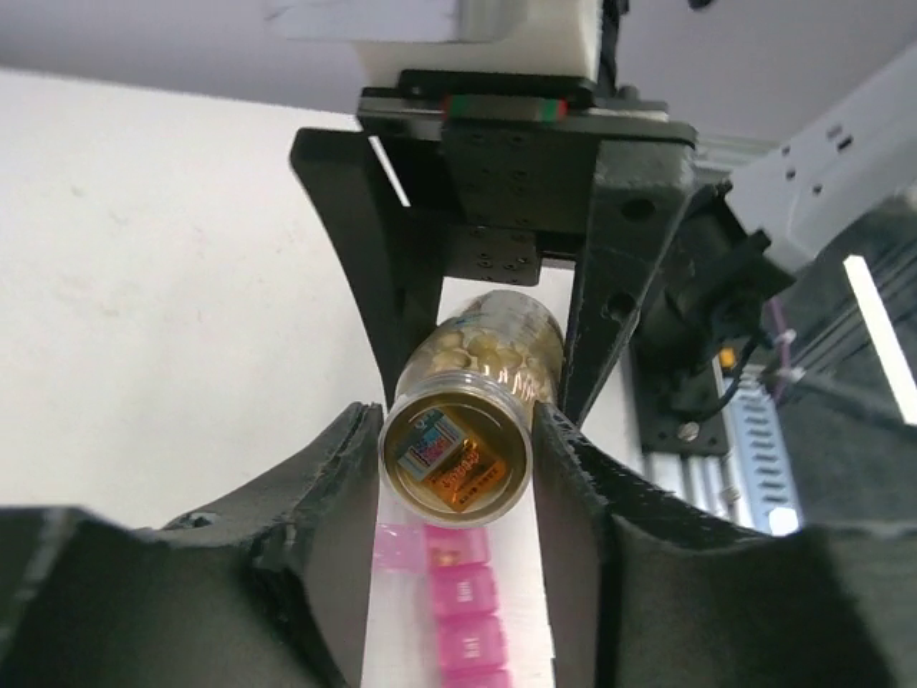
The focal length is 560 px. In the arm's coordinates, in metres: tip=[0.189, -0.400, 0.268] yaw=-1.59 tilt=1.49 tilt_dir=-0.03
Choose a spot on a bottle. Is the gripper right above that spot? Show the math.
Bottle: pixel (456, 430)
Going straight down, the gripper lands at: (459, 417)
Offset right in the picture: about -0.002 m
Offset up in the picture: about -0.007 m
Picture right, in the arm's axes = (cos(yaw), sin(yaw)) = (cos(-1.59), sin(-1.59)) = (-0.019, -1.000)
Picture up, in the arm's axes = (-sin(yaw), cos(yaw)) = (1.000, -0.019)
Move = offset right * picture right + offset up * picture up = -0.002 * (-0.019, -1.000) + (-0.007) * (1.000, -0.019) = (-0.007, 0.002) m
Goal = tip + move = (0.189, -0.400) + (-0.007, 0.002) = (0.182, -0.398) m
Distance to move = sqrt((-0.007)^2 + 0.002^2) = 0.007 m
Lined up (within 0.02 m)? 0.007 < 0.02, so yes
